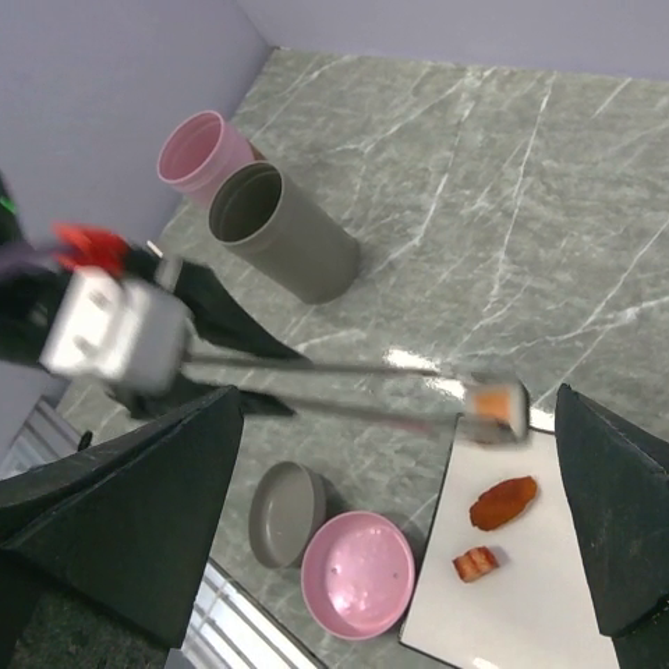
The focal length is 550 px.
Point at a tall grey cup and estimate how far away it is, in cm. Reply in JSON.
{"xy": [297, 251], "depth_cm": 59.9}
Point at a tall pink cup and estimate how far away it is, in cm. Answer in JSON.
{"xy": [204, 167], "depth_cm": 64.4}
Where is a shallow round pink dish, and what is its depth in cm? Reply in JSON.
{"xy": [358, 574], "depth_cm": 53.4}
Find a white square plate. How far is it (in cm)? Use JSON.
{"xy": [523, 616], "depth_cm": 45.7}
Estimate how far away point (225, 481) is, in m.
0.136
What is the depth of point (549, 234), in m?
0.590
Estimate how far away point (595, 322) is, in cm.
53.5
